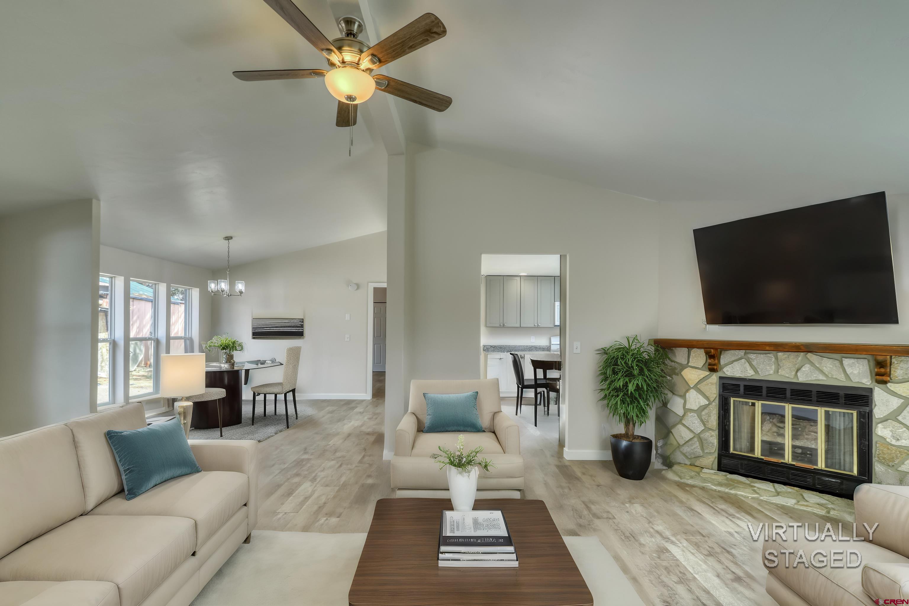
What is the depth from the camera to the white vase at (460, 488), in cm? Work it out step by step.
Edges: (459, 469), (459, 511)
True span across the view ≈ 20.3 cm
Span in pixels = 511 − 469 = 42 px
Focal length ≈ 470 px
Distance = focal length × true span ÷ span in pixels = 470 × 20.3 ÷ 42 = 227.2 cm
